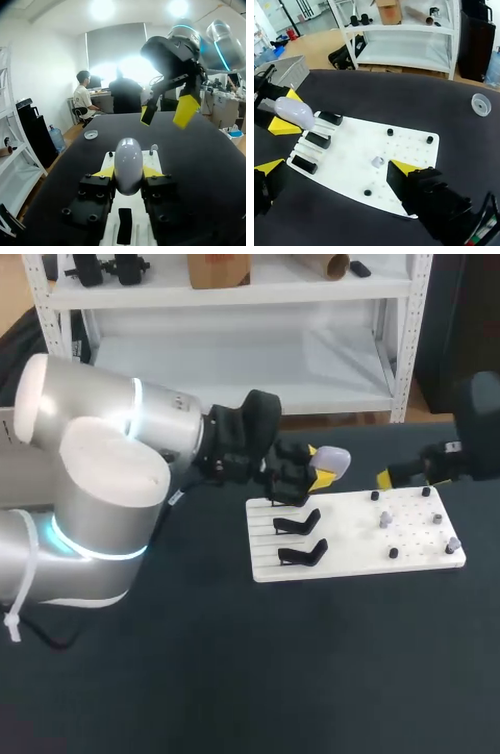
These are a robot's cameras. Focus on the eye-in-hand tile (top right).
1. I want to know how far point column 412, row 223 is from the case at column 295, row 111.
Roughly 9.7 inches in a straight line.
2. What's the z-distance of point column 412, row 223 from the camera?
7.3 inches or so.
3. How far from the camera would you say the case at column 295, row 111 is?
About 5.4 inches from the camera.
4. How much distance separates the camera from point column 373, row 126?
Point column 373, row 126 sits about 11.6 inches away.
